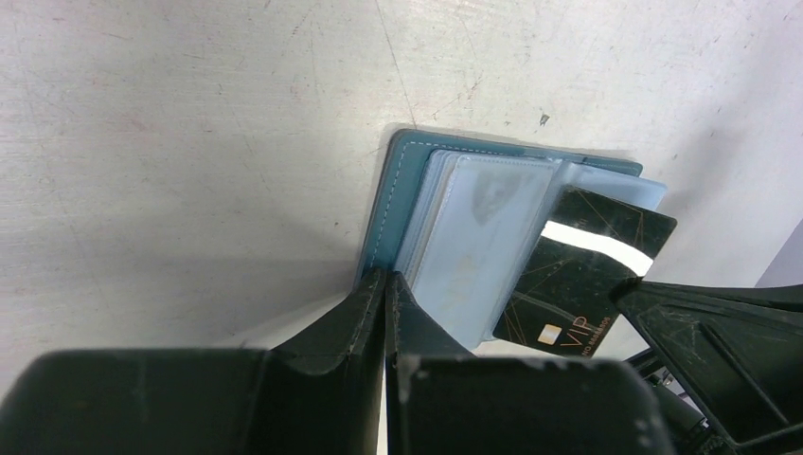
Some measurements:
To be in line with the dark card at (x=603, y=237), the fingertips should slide 9.7 cm right.
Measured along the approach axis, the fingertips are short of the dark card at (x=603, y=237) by 3.4 cm.
